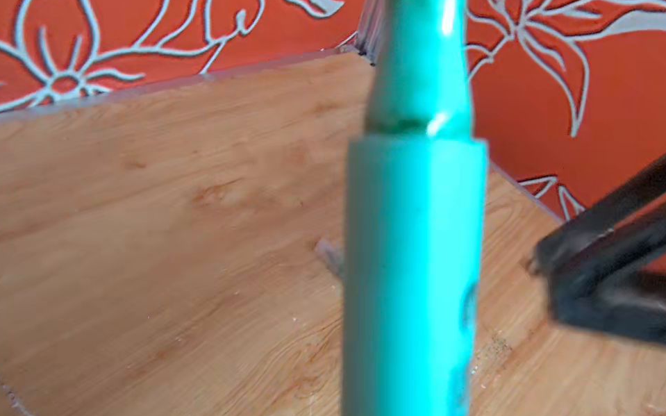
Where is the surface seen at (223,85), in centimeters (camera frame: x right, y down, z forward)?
(-12.6, -13.3, 58.9)

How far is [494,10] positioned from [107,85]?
0.500 meters

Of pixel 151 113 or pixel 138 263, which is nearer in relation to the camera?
pixel 138 263

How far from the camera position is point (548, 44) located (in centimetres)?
62.1

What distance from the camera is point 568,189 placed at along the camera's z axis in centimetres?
65.6

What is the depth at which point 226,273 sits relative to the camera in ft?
1.324

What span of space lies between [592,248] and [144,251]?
353mm

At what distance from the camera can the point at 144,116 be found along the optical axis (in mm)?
513

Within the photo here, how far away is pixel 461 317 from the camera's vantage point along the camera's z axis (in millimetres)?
47

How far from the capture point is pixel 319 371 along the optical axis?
0.361 meters

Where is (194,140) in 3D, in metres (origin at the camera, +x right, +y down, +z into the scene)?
(-0.140, -0.062, 0.508)

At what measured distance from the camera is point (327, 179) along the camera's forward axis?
52.4cm

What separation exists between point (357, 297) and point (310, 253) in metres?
0.395

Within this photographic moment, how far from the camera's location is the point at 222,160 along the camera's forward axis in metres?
0.499

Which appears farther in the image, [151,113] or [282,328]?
[151,113]

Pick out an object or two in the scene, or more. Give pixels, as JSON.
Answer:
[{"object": "green pen", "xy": [413, 321]}]

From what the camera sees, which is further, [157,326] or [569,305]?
[157,326]

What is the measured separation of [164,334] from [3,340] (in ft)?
0.315
